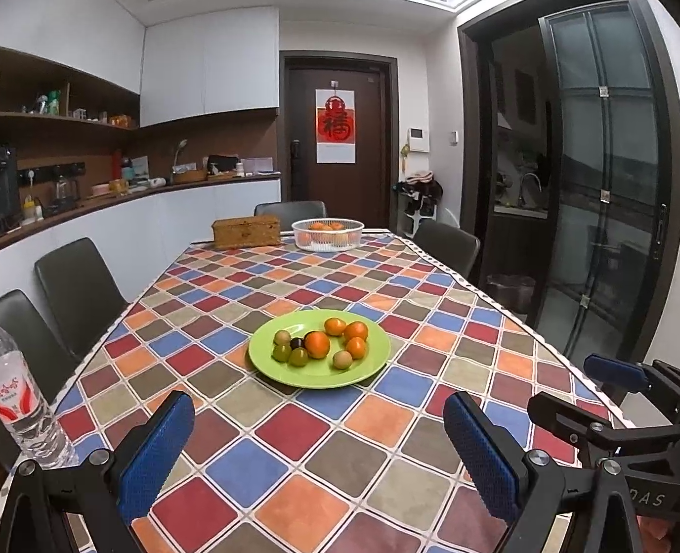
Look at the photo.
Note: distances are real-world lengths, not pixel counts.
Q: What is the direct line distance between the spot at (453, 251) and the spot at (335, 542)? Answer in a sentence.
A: The spot at (453, 251) and the spot at (335, 542) sit about 857 millimeters from each other.
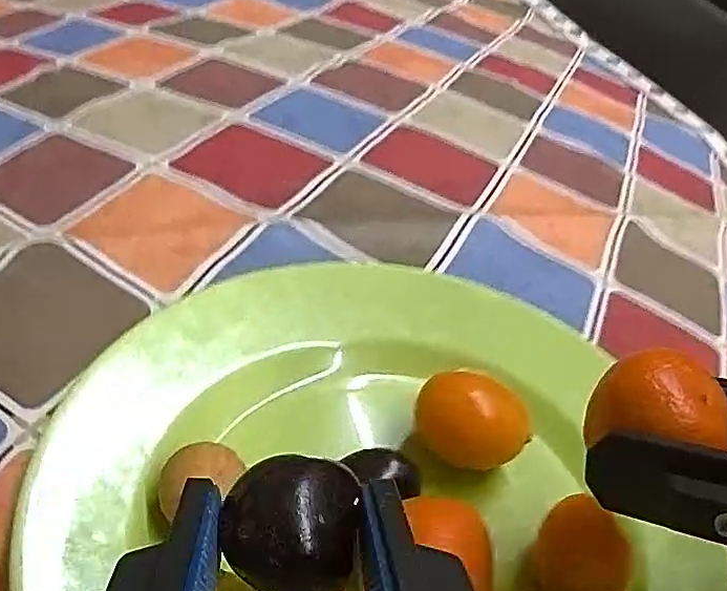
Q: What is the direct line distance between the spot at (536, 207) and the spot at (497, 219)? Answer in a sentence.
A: The spot at (536, 207) and the spot at (497, 219) sit about 36 millimeters from each other.
